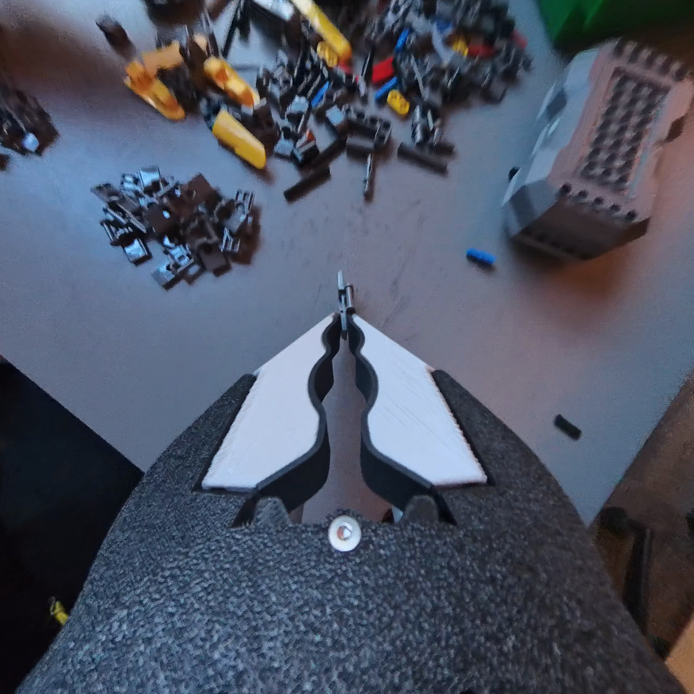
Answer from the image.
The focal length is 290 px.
the spot at pixel <177, 263> camera depth (cm) ... 16
the spot at pixel <397, 394> depth (cm) ... 9
Distance (the spot at pixel <31, 78>, the spot at pixel <177, 263>) (cm) ... 15
